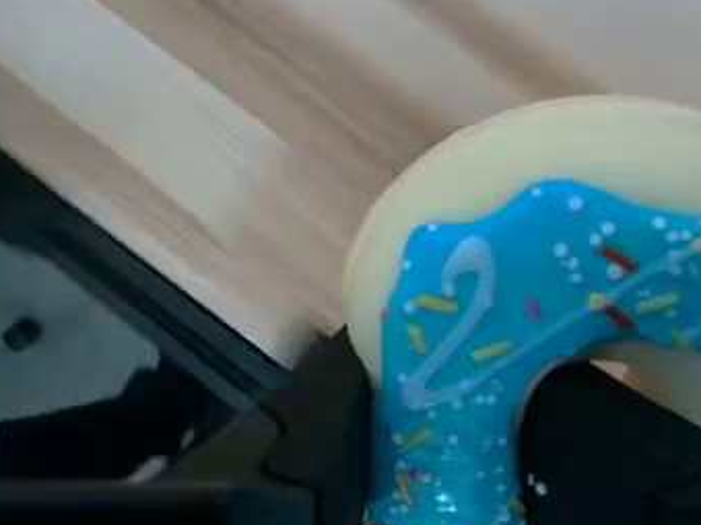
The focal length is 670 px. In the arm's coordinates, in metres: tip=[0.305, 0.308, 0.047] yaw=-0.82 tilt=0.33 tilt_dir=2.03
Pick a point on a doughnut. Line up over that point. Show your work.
Doughnut: at (621, 357)
Going straight down, the gripper lands at: (441, 351)
Error right in the picture ~ 0.027 m
Error up in the picture ~ 0.009 m
Picture right, in the arm's axes = (cos(yaw), sin(yaw)) = (cos(-0.82), sin(-0.82)) = (0.682, -0.731)
Picture up, in the arm's axes = (-sin(yaw), cos(yaw)) = (0.731, 0.682)
Move = error right * picture right + error up * picture up = 0.027 * (0.682, -0.731) + 0.009 * (0.731, 0.682) = (0.025, -0.014) m
Goal = tip + move = (0.305, 0.308) + (0.025, -0.014) = (0.330, 0.294) m
Distance to move = sqrt(0.025**2 + (-0.014)**2) = 0.029 m
Lined up before moving (within 0.02 m)? 0.029 >= 0.02, so no
